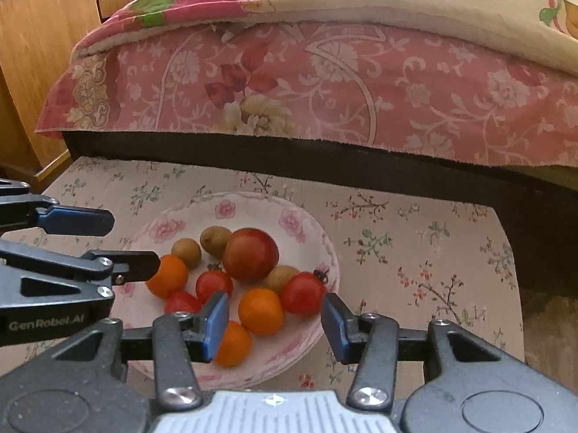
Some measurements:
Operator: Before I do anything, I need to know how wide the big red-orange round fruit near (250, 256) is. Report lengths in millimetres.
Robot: 40 mm
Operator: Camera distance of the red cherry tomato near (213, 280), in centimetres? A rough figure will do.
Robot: 23 cm
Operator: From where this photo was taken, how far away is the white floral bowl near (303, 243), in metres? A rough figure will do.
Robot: 0.26 m
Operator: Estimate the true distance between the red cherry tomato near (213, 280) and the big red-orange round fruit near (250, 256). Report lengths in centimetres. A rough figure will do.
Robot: 3 cm
